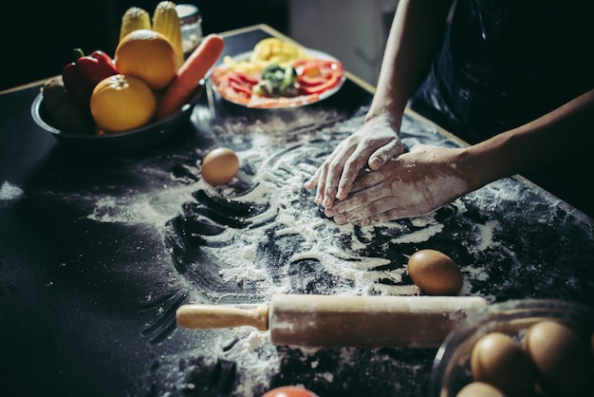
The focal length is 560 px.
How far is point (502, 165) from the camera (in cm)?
68.0
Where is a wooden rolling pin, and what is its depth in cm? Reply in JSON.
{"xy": [342, 319], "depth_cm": 54.9}
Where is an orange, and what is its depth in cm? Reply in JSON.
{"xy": [122, 103], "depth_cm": 74.8}
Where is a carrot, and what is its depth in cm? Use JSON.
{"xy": [190, 75], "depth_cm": 82.8}
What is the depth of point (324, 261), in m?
0.650
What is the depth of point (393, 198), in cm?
69.2
